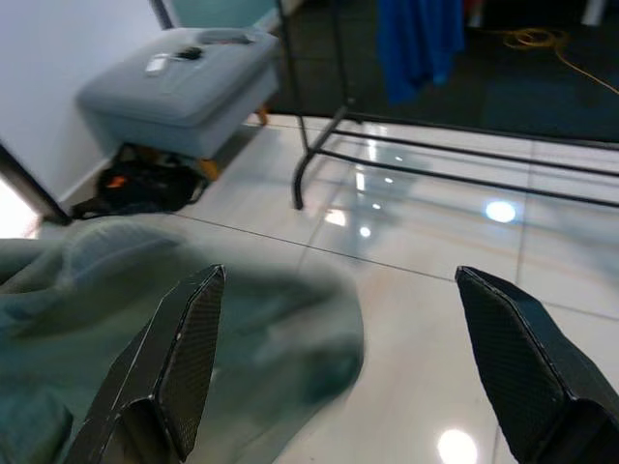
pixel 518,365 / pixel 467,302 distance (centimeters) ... 2.8
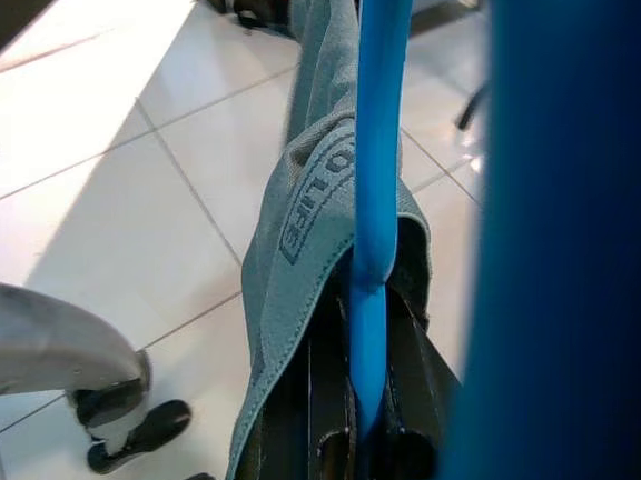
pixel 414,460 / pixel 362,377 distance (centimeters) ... 1.4
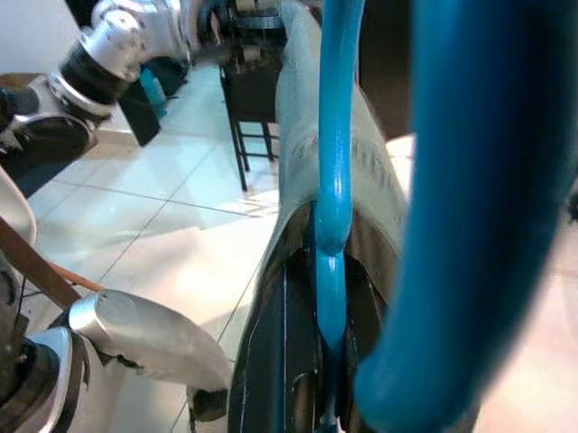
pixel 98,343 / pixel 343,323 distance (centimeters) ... 43.4
